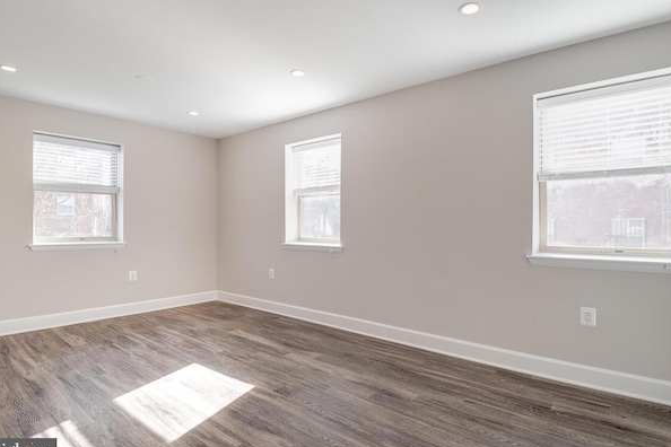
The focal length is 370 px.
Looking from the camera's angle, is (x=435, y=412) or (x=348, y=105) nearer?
(x=435, y=412)

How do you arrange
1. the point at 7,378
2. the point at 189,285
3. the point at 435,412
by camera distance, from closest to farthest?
the point at 435,412
the point at 7,378
the point at 189,285

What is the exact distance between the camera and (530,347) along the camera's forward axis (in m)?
2.75

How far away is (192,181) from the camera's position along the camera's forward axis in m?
5.23

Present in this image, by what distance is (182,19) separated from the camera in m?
2.32

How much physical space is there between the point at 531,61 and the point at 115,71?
130 inches

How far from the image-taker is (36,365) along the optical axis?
2.93m

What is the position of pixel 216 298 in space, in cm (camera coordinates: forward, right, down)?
(547, -175, 110)

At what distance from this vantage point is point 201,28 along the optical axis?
2.43 metres

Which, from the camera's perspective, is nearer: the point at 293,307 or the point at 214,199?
the point at 293,307

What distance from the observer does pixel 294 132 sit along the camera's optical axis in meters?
4.48

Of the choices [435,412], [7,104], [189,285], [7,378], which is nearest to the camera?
[435,412]

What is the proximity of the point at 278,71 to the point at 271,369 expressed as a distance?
240 centimetres

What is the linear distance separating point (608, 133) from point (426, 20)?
149 centimetres

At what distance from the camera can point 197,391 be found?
8.15 feet

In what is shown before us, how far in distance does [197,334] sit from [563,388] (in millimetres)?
3183

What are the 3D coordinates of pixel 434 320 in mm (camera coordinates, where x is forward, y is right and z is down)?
(3255, 871, 850)

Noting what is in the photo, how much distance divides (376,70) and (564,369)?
2.67 m

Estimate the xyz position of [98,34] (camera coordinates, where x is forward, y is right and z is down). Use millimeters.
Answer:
(2500, -1585, -1268)

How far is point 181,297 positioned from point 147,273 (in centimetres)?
58

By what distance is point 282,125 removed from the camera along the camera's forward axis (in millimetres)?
4612

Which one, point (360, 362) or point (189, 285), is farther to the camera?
point (189, 285)

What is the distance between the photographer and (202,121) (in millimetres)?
4585
